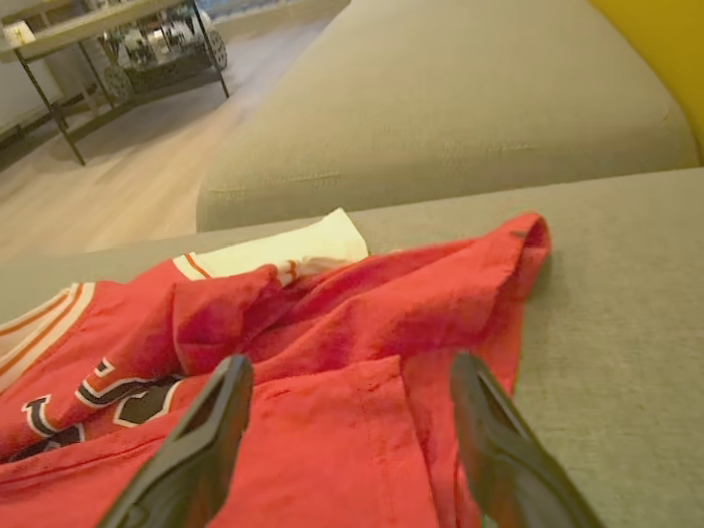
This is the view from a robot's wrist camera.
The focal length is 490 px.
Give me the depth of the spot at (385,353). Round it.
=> Maybe 8 in.
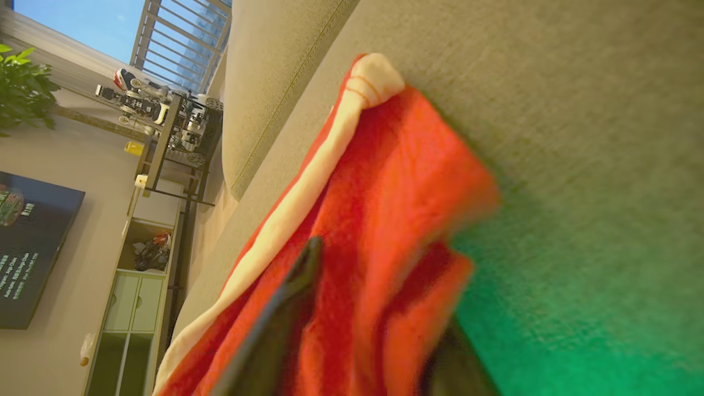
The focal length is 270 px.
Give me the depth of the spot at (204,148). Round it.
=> Maybe 95 in.
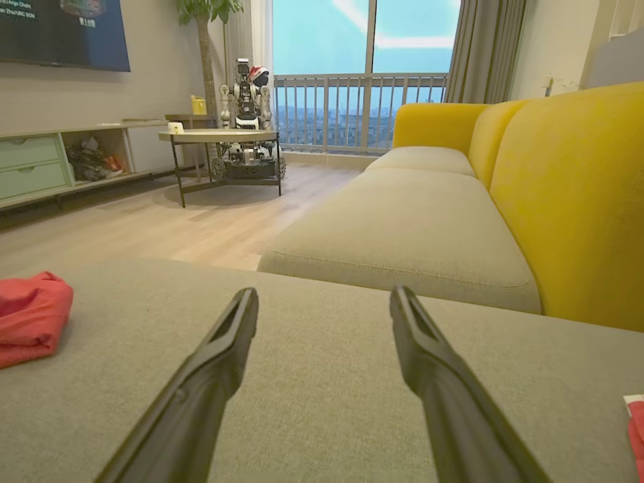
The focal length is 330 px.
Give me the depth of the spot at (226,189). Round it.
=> Maybe 98 in.
